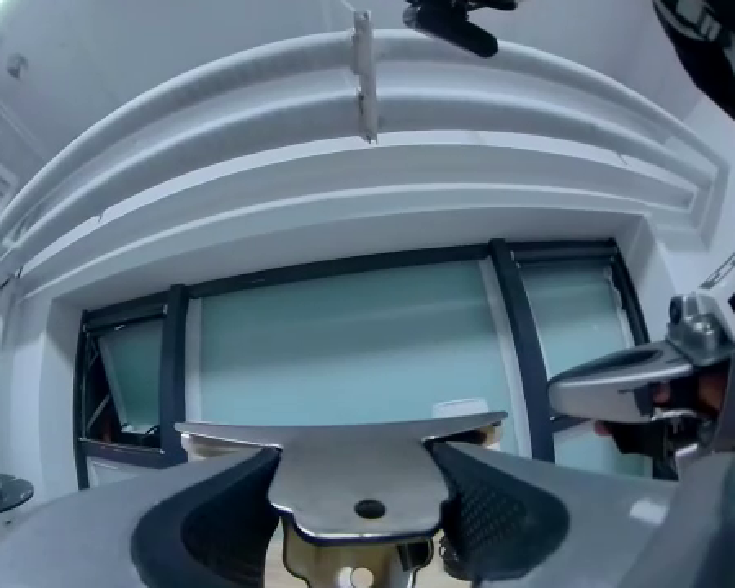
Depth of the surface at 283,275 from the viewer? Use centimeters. around 115.9 centimeters
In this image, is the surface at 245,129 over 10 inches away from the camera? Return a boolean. true
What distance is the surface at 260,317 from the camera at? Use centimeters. around 114.2 centimeters
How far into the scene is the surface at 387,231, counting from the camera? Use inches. around 39.9 inches
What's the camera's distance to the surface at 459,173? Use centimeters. around 99.2 centimeters
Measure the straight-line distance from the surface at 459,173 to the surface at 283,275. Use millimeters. around 915 millimeters
